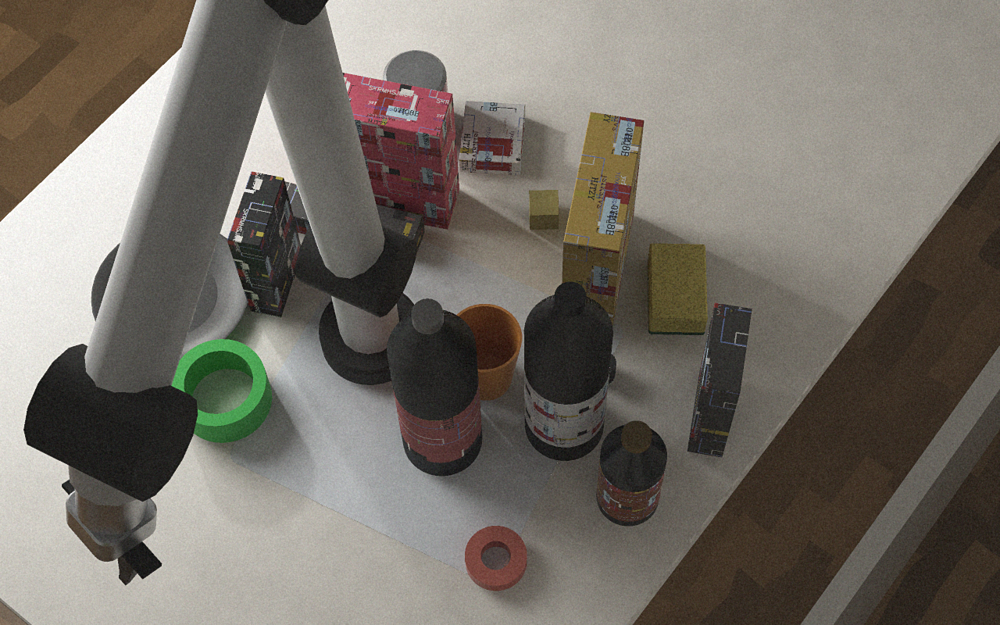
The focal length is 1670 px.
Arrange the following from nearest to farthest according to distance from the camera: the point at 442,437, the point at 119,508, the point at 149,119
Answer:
the point at 119,508 → the point at 442,437 → the point at 149,119

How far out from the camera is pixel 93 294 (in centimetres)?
191.4

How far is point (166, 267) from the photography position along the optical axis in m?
1.22

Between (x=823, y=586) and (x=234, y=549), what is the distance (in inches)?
47.07

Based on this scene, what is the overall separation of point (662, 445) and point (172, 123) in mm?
691

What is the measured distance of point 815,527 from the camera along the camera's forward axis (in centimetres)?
270.6

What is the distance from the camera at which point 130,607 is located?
176.6 cm

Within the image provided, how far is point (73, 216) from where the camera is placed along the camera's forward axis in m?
1.98

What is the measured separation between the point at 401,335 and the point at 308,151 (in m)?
0.24

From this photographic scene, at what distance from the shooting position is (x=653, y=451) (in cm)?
167.9

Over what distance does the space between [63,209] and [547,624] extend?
2.501 feet

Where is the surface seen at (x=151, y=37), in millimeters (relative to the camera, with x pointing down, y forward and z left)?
(-522, 3164, 661)

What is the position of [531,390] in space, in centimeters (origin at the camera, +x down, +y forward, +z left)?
(8.0, 170.9, -3.2)

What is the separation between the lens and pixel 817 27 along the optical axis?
2088 mm

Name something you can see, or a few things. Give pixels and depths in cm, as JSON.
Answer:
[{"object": "sponge", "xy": [677, 289], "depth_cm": 188.1}]

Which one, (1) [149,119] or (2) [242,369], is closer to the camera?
(2) [242,369]

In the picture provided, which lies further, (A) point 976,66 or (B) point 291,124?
(A) point 976,66

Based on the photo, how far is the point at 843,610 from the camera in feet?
4.21
